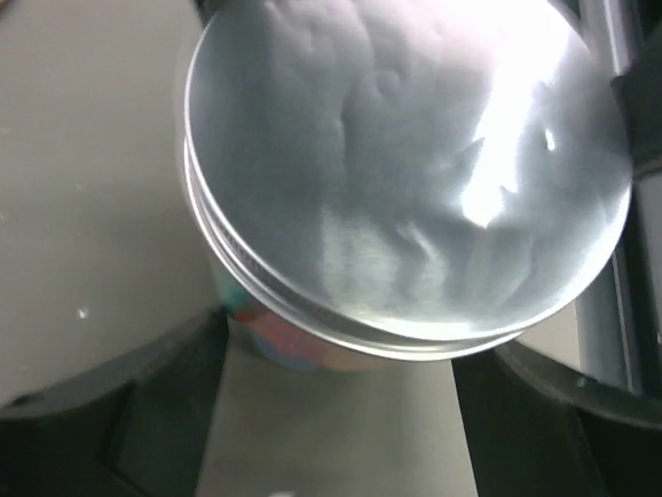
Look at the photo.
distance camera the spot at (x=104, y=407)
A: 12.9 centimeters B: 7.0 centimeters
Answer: B
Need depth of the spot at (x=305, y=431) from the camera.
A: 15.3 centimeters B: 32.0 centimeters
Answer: A
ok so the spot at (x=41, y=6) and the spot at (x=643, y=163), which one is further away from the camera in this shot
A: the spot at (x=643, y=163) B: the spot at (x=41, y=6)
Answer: B
